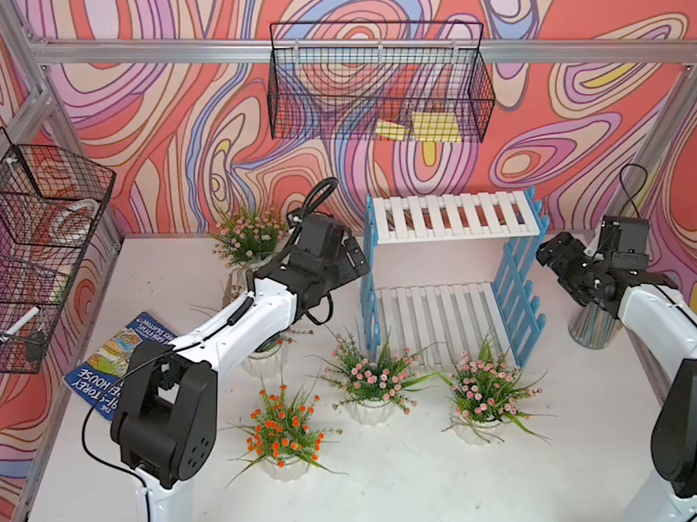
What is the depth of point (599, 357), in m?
1.025
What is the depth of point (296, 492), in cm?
86.1
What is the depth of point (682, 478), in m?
0.497
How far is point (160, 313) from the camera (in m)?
1.068
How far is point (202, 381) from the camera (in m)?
0.499
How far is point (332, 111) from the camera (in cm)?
102.8
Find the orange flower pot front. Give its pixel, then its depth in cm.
(278, 440), 75.0 cm
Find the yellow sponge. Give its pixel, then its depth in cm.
(425, 130), 85.0 cm
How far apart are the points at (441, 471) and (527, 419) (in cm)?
17.9
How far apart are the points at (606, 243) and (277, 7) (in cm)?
66.4
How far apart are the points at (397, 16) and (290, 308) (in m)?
0.585
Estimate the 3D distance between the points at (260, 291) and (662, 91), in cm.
89.7
